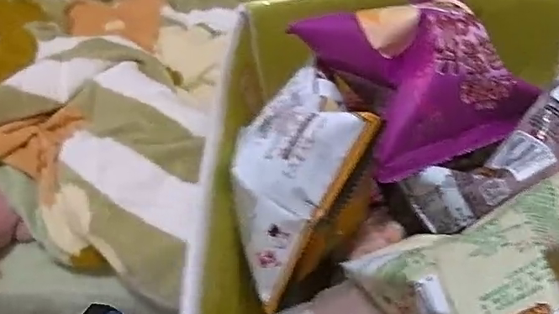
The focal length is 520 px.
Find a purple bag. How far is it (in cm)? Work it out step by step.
Pixel: (424, 64)
Edges: (383, 8), (468, 152)
Apparent size = √((468 − 383)² + (152 − 8)²) = 167 px
True size ≈ 8.8 cm
Depth = focal length × true size ÷ apparent size = 520 × 8.8 ÷ 167 = 27.4 cm
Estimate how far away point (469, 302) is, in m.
0.185
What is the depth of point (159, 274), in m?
0.546
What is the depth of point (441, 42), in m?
0.257
